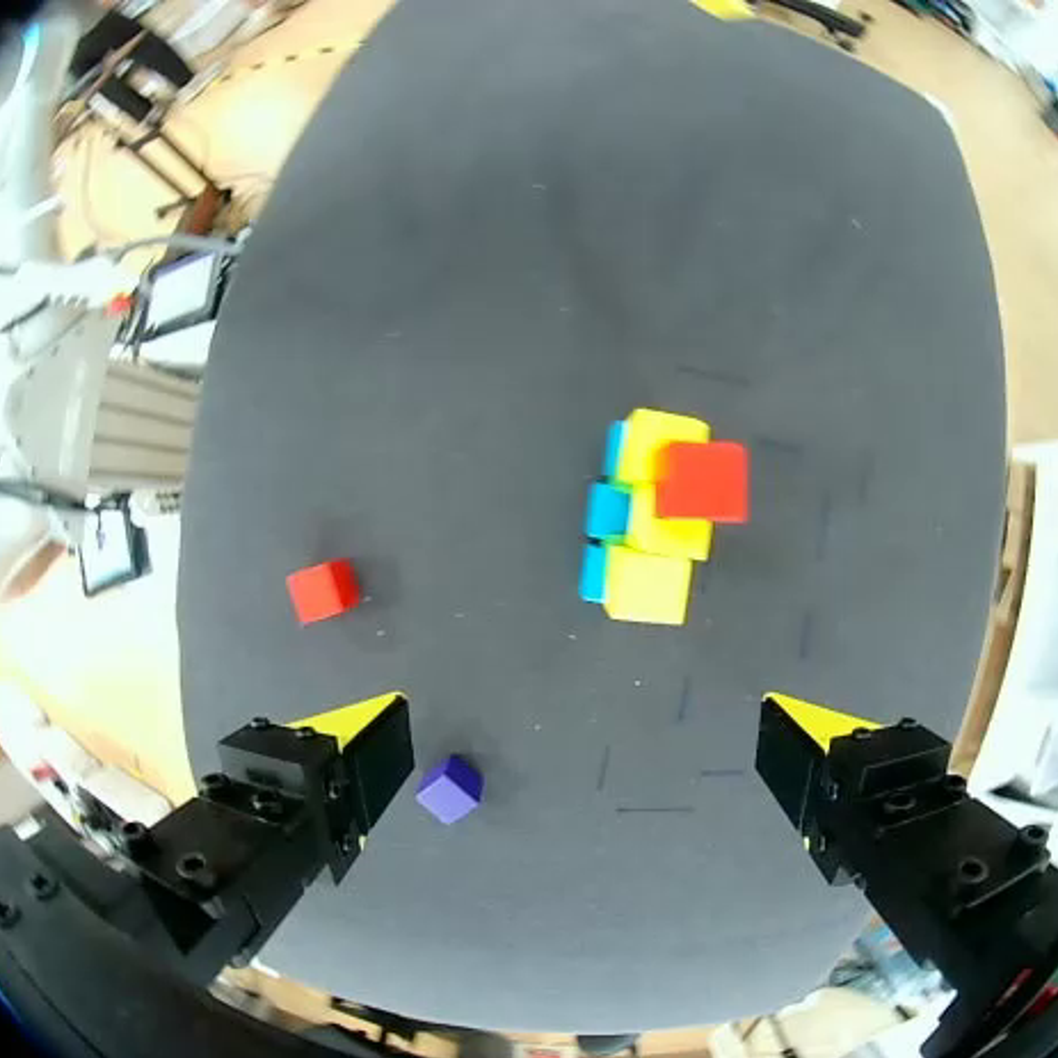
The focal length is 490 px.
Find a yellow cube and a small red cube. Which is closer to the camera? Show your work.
Yellow cube: at (645, 583), depth ~ 20.7 cm
Small red cube: at (702, 474), depth ~ 17.8 cm
Compare the depths: 17.8 < 20.7
Closer: small red cube
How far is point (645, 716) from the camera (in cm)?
30.2
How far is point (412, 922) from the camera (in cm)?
29.4
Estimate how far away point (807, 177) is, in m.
0.30
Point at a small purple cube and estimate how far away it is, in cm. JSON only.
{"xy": [453, 787], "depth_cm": 25.9}
